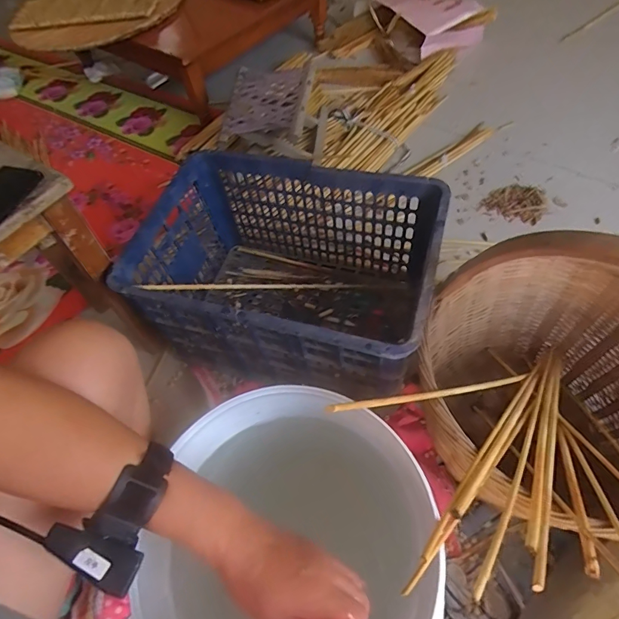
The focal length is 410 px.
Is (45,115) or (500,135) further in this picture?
(45,115)

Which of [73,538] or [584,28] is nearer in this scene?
[73,538]

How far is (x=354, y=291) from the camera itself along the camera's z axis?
91.7 centimetres

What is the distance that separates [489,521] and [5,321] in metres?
1.095

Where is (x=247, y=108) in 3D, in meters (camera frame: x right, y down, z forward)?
(-0.160, -0.520, 1.053)

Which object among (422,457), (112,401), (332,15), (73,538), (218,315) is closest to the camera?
(73,538)

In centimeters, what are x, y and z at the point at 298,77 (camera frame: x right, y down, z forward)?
(-2.9, -61.2, 107.4)

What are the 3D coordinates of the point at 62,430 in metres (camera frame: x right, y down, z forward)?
(-0.174, 0.085, 0.288)

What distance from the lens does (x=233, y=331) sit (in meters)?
0.665

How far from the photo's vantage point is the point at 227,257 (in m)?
1.013

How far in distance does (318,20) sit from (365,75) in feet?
1.092

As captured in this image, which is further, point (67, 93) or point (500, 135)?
point (67, 93)

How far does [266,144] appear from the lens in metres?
1.113

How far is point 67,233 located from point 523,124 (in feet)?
4.108

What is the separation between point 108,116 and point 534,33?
1.590m

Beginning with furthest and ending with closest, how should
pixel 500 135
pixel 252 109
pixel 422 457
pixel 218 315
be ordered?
pixel 500 135
pixel 252 109
pixel 422 457
pixel 218 315

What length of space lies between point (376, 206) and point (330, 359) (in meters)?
0.310

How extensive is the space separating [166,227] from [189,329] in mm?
200

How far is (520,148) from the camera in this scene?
1.183 metres

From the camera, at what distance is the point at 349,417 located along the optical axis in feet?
1.678

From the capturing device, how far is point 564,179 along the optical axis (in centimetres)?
111.0

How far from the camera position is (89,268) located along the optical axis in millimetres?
642

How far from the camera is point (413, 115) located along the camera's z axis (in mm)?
1264
